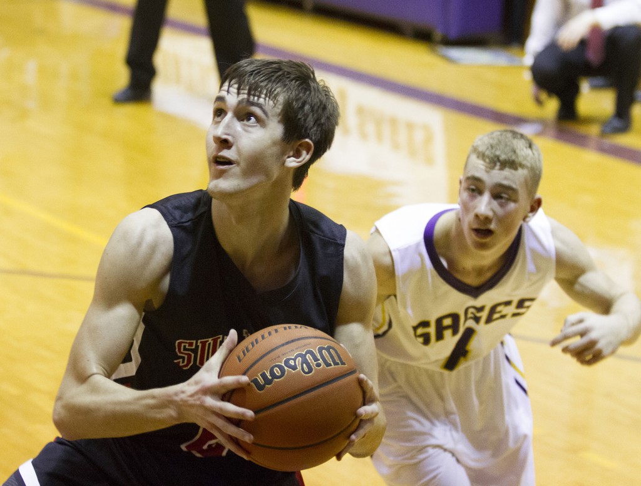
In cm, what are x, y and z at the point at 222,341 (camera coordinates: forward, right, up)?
(506, -26, -26)

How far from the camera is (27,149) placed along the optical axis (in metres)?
13.6

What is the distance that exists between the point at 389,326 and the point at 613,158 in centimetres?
892

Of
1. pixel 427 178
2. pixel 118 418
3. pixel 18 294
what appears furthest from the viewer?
pixel 427 178

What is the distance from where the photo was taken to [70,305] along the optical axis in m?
9.41

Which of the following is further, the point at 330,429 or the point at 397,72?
the point at 397,72

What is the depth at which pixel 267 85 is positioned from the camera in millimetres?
5027

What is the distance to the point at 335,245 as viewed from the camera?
5211 millimetres

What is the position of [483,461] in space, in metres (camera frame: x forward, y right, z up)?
(6.40, 0.56, -0.74)

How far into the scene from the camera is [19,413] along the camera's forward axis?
7578mm

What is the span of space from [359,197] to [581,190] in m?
1.83

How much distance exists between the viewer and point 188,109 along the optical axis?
1600 centimetres

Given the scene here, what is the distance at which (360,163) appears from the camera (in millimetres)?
14102

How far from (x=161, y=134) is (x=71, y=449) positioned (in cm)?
969

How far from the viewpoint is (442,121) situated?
53.5ft

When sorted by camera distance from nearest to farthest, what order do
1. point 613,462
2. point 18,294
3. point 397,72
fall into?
point 613,462 < point 18,294 < point 397,72

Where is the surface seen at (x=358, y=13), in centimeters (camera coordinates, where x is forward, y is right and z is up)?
(2353, 47, 287)

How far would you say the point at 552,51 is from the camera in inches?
648

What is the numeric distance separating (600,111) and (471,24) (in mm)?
4119

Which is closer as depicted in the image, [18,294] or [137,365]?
[137,365]

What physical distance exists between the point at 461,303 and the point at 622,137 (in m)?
10.1

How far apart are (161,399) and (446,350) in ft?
7.43
